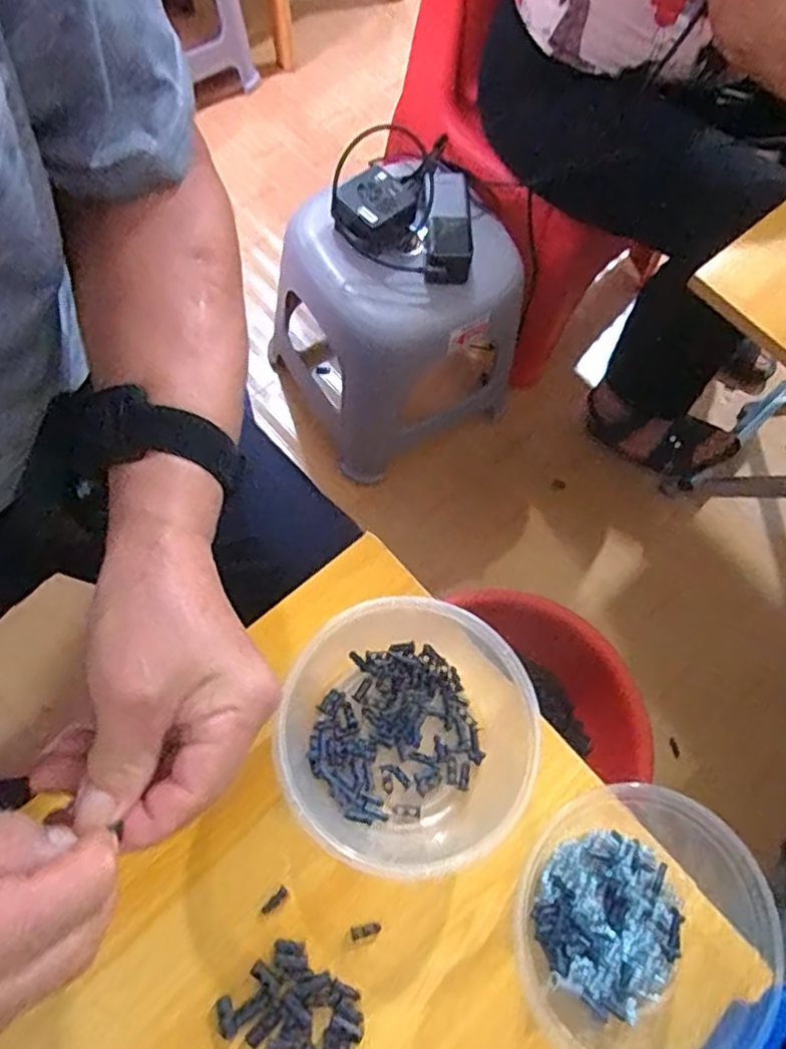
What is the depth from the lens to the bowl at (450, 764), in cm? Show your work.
Opposite edges: (410, 595), (410, 879)
True size across the line of sight ≈ 16.4 cm
Size in the image = 879 - 595 = 284 px
Focal length ≈ 670 px
Distance from the camera = focal length * true size / size in the image = 670 * 16.4 / 284 = 38.7 cm
